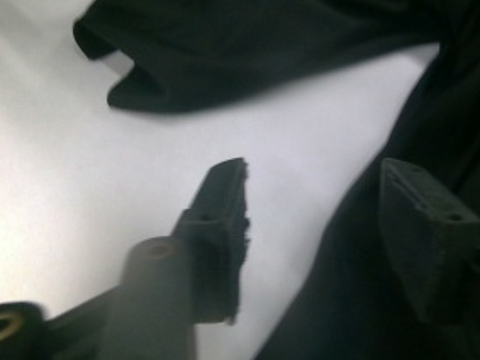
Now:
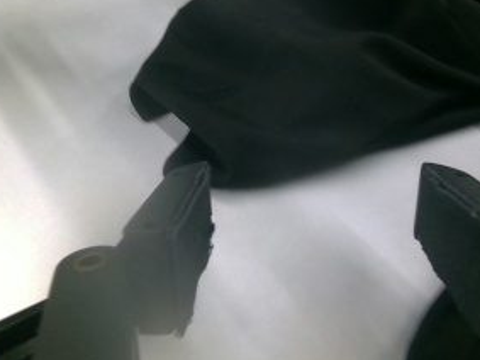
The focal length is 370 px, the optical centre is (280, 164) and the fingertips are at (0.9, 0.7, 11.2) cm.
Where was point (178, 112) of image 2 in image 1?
[125, 49]
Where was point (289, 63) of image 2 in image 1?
out of view
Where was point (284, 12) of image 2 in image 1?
out of view
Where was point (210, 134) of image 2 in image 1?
[153, 66]
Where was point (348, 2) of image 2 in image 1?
out of view
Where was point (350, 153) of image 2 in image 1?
[280, 78]
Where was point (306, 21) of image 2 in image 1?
out of view
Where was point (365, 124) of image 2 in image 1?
[293, 51]
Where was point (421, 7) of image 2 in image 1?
out of view
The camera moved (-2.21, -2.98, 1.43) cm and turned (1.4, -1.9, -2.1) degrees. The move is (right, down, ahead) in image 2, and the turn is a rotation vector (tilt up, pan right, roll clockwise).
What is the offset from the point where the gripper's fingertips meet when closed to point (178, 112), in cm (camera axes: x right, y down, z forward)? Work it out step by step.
In image 1: (125, 49)
Lens distortion: small
With the camera's turn undone = (125, 49) rotated by (-1.4, 1.9, 2.1) degrees = (144, 55)
Shift in y = 55 - 112 = -57 px
Pixels from centre = 55 - 164 = -109 px
Depth = (focal length × move down - pixels from centre × move ahead) / shift = (370 × (-2.98) - (-109) × 1.43) / (-57) = (-1102.6 - (-155.87)) / (-57) = -946.73 / (-57) = 16.6 cm
Right of the camera = (x - centre x) × depth / focal length = (178 - 280) × 16.6 / 370 = -4.6 cm
Down from the camera = (y - centre y) × depth / focal length = (112 - 164) × 16.6 / 370 = -2.3 cm
From the fingertips = (right, down, depth) - fingertips = (-4.6, -2.3, 16.6) - (0.9, 0.7, 11.2) = (-5.5, -3.0, 5.4) cm
Would closing now pinch that exact spot? no
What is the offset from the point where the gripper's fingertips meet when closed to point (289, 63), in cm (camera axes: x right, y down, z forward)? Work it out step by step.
In image 1: out of view, so can't triangulate
Estimated depth ≈ 15.5 cm
Right of the camera = (x - centre x) × depth / focal length = (289 - 280) × 15.5 / 370 = 0.4 cm
Down from the camera = (y - centre y) × depth / focal length = (63 - 164) × 15.5 / 370 = -4.2 cm
From the fingertips = (right, down, depth) - fingertips = (0.4, -4.2, 15.5) - (0.9, 0.7, 11.2) = (-0.5, -4.9, 4.3) cm
Would closing now pinch that exact spot? no
